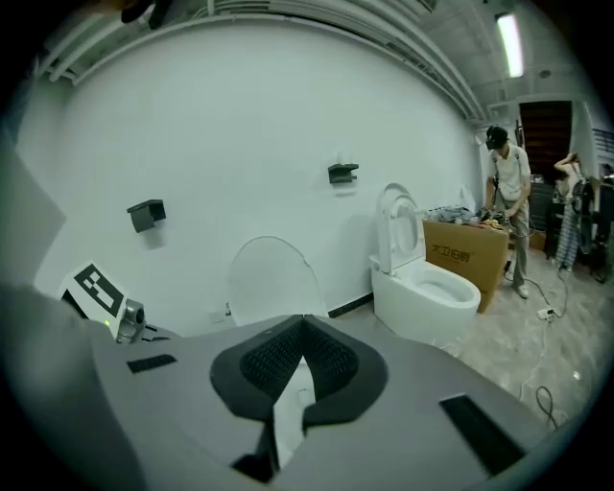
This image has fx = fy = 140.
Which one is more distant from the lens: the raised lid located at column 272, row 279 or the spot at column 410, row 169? spot at column 410, row 169
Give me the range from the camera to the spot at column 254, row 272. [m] 0.492
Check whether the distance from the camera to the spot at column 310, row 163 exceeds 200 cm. no
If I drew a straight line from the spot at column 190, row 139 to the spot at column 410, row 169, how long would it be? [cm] 160.6
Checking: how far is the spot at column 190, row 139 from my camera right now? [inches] 21.0
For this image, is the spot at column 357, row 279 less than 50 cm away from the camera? no
